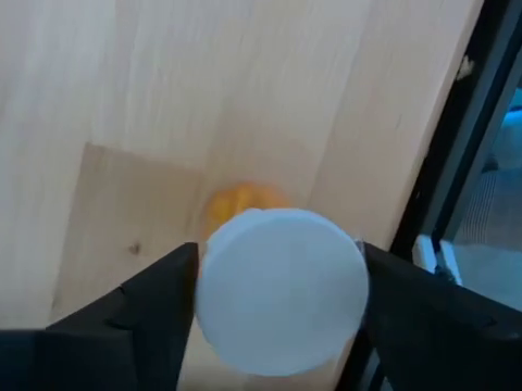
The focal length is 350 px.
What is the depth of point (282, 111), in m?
0.142
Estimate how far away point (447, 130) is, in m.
0.157
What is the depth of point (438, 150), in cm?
15.8
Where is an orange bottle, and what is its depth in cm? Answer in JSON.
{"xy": [239, 201], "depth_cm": 14.4}
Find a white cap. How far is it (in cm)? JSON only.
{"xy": [281, 292], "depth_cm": 8.1}
